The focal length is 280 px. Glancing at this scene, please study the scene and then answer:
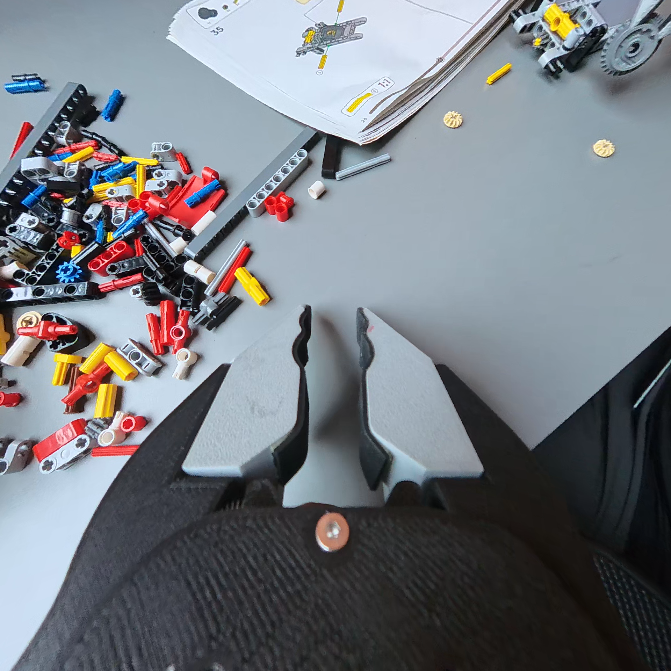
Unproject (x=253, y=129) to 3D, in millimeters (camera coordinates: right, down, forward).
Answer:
(-57, -143, 195)

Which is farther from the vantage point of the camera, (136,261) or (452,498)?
(136,261)

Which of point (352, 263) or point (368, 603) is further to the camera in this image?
point (352, 263)

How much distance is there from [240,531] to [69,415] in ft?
0.50

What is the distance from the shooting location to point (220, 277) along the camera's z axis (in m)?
0.16

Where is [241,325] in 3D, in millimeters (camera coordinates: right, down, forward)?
(-53, -5, 159)

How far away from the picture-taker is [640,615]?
5.36 inches

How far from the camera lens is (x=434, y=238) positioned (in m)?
0.18

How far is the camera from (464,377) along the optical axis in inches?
6.03

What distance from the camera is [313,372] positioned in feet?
0.50

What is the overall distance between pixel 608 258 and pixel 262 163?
22.9 centimetres

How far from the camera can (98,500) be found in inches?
5.24

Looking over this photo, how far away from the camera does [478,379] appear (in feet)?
0.50

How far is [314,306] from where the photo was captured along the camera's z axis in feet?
0.53

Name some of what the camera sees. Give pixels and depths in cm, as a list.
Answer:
- small white bush (316, 189): 17.6 cm

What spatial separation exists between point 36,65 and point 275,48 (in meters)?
0.17

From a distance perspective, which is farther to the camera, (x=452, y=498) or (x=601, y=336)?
(x=601, y=336)

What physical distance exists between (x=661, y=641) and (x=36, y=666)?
0.778ft
